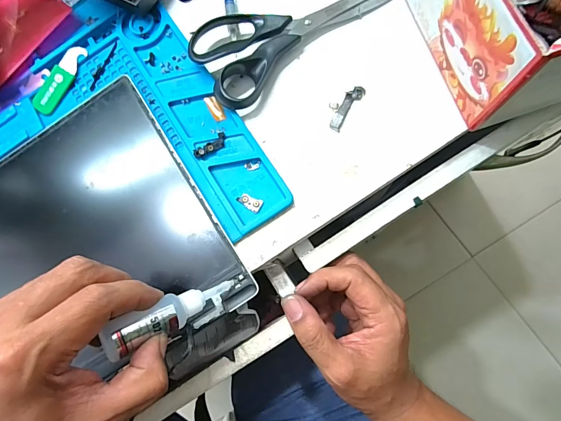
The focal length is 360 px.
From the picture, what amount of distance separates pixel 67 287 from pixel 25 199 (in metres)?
0.749

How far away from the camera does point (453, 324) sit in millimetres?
907

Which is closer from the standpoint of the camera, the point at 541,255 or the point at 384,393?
the point at 384,393

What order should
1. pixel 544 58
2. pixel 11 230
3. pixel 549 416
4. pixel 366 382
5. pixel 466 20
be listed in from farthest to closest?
pixel 549 416, pixel 11 230, pixel 366 382, pixel 466 20, pixel 544 58

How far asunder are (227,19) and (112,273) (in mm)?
228

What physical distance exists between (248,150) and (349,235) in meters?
0.107

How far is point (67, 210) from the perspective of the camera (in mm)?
875

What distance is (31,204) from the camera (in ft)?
2.568

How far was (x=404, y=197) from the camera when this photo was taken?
0.293 meters

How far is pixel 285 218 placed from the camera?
11.12 inches

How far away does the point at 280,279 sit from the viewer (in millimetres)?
300

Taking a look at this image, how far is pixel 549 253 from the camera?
0.944m

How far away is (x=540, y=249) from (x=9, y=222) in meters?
1.272

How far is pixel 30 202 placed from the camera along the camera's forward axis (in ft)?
2.555

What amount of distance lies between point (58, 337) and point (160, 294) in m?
0.069

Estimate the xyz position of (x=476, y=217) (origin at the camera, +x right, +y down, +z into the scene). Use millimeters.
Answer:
(502, 20, 965)

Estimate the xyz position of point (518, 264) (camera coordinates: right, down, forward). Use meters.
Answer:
(0.594, 0.138, 0.945)

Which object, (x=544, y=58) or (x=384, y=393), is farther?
(x=384, y=393)

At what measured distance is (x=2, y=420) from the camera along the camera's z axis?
148 millimetres

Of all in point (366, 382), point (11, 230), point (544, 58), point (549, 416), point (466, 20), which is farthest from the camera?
point (549, 416)

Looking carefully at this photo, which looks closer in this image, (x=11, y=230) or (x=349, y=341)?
(x=349, y=341)

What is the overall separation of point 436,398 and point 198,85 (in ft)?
1.108

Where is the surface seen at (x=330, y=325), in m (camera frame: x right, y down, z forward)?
(0.045, 0.108, 0.334)
